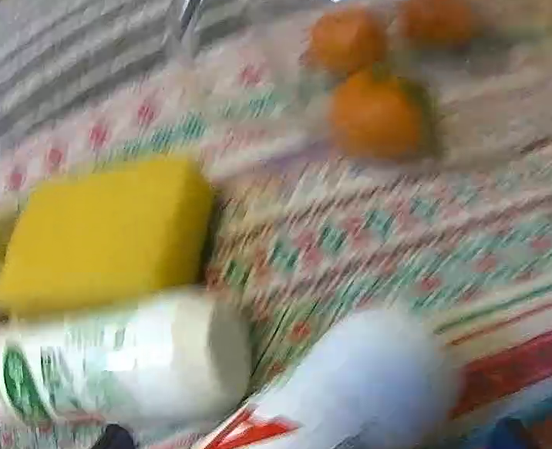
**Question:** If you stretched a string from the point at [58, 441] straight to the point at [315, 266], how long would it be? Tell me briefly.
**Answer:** Estimated: 11.9 cm.

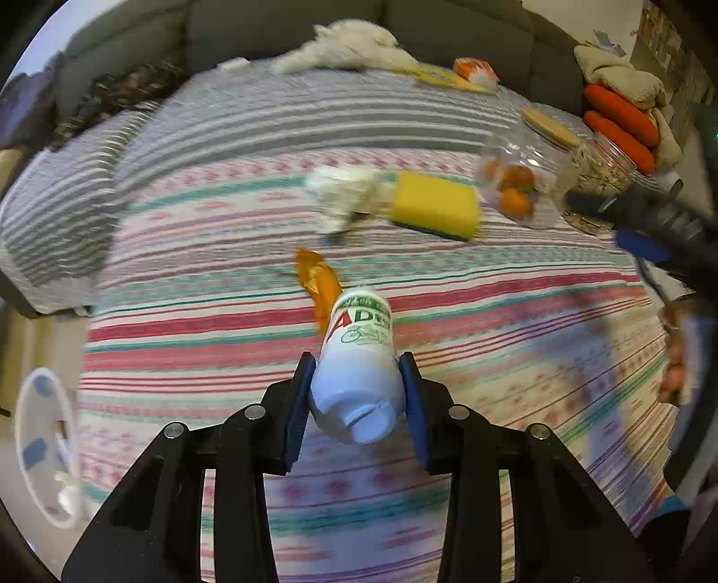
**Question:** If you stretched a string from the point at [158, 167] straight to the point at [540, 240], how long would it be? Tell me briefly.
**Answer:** Estimated: 50.5 cm.

